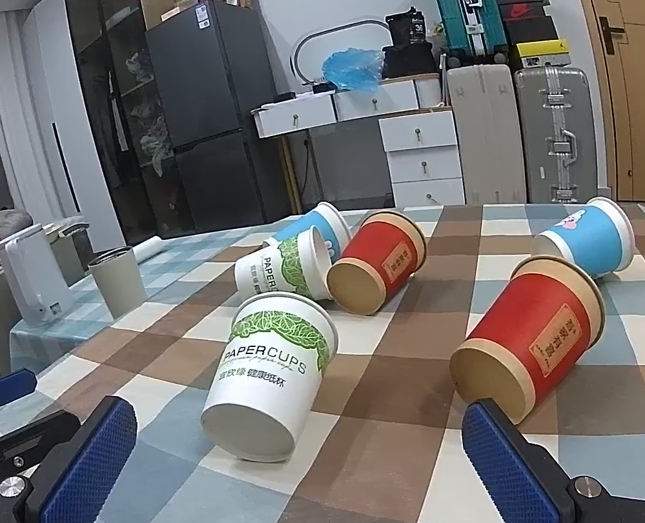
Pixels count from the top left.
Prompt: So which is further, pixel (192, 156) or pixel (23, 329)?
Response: pixel (192, 156)

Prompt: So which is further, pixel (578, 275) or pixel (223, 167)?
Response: pixel (223, 167)

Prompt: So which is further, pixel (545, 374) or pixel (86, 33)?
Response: pixel (86, 33)

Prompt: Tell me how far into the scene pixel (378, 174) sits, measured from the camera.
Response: around 2.50 m

